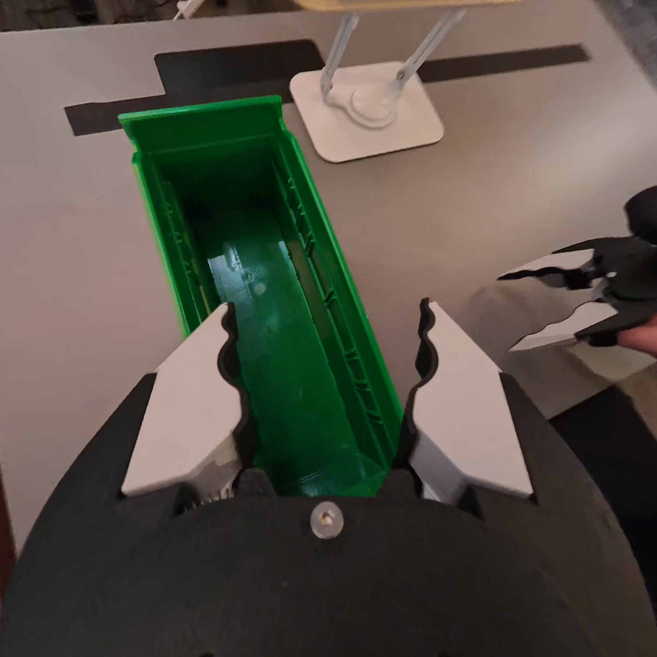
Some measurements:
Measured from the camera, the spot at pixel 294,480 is 24.4 centimeters away.
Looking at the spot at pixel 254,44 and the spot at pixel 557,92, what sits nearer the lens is the spot at pixel 254,44.
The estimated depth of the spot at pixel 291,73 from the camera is 44.1 centimeters.
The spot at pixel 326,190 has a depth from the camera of 40.3 centimeters.
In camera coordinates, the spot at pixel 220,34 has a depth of 43.5 centimeters.
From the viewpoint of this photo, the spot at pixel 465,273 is 40.8 centimeters away.
